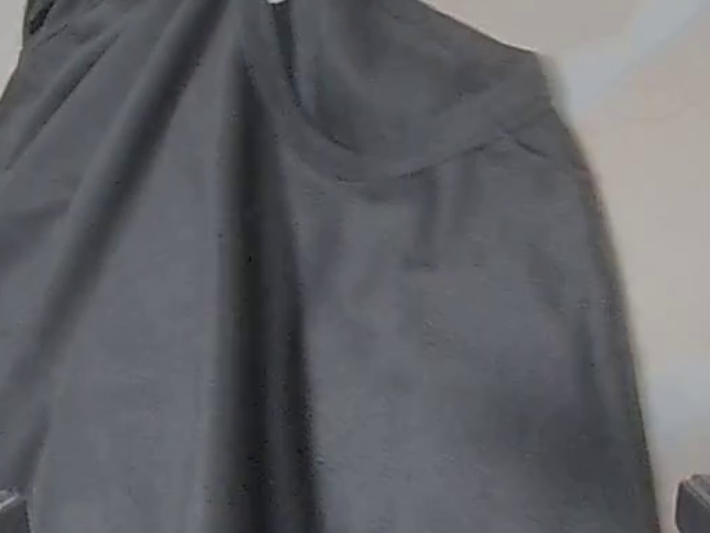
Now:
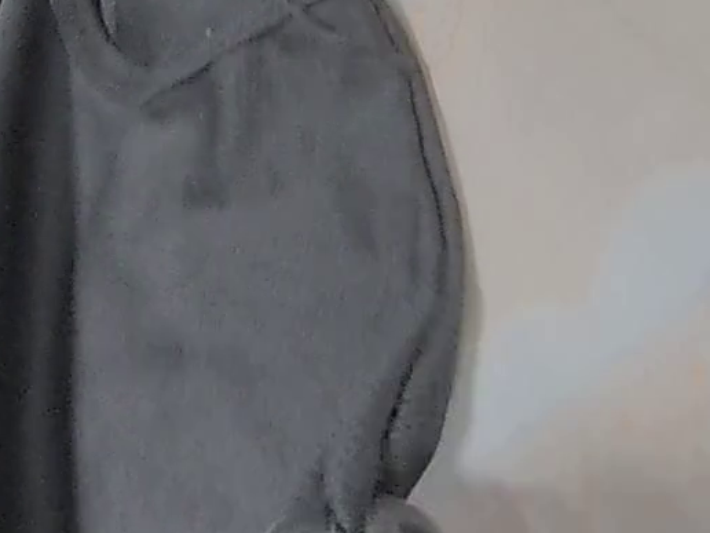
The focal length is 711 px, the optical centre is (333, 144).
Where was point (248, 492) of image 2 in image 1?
[473, 482]
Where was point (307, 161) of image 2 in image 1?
[511, 245]
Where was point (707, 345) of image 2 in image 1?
out of view
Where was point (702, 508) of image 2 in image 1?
out of view
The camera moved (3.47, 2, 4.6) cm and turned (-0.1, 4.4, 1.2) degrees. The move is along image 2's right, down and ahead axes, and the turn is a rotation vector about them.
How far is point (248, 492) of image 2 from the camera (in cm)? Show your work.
In image 1: (473, 482)
Lens distortion: too large to triangulate
Depth ≈ 10.4 cm
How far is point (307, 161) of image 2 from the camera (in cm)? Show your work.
In image 1: (511, 245)
Lens distortion: small
Without the rotation = (511, 245) rotated by (0.1, -4.4, -1.2) degrees = (456, 239)
Shift in x = 456 − 307 = 149 px
Pixels from centre = 456 − 333 = 123 px
Depth = (focal length × move right − pixels from centre × move ahead) ÷ shift = (711 × 3.47 − 123 × 4.6) ÷ 149 = (2467.17 − 565.8) ÷ 149 = 1901.37 ÷ 149 = 12.8 cm
